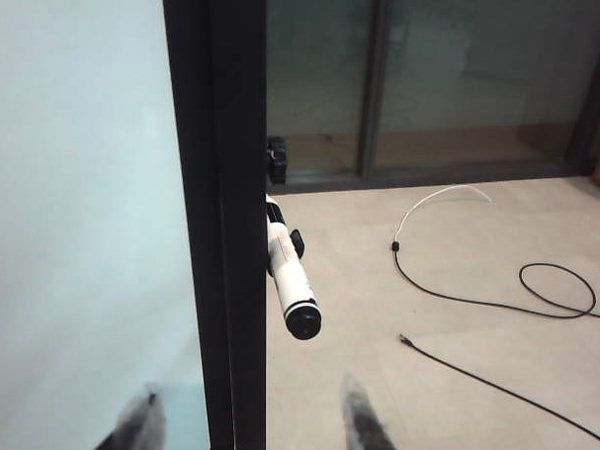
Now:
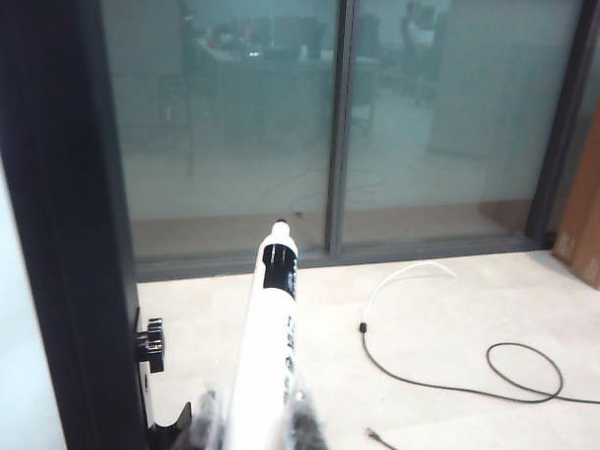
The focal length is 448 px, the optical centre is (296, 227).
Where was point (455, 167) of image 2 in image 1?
[497, 86]
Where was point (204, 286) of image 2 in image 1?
hidden
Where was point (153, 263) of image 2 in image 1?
hidden
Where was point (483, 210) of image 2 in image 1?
[522, 135]
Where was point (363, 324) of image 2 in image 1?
[395, 244]
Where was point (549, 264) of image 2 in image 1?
[588, 190]
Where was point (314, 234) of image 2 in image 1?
[345, 158]
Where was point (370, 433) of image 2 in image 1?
[402, 339]
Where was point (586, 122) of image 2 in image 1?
out of view
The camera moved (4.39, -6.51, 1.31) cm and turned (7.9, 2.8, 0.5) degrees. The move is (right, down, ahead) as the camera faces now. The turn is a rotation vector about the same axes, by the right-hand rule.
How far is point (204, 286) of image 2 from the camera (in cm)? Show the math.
Same point in image 1: hidden, so can't triangulate
Depth ≈ 184.1 cm
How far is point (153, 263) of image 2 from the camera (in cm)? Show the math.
Same point in image 1: hidden, so can't triangulate
Depth ≈ 187.0 cm
